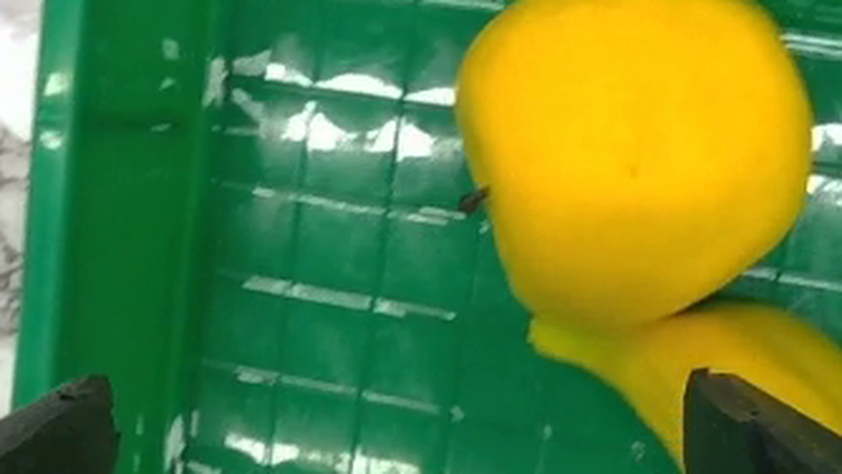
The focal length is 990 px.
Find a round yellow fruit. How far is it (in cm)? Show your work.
Location: (631, 109)
Edges: (485, 190), (800, 82)
Apparent size = √((800 − 485)² + (190 − 82)²) = 333 px
Physical size ≈ 6.6 cm
Depth = focal length × physical size / apparent size = 990 × 6.6 / 333 = 19.6 cm
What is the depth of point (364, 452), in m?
0.282
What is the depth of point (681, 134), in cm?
18.7
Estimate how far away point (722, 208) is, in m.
0.192
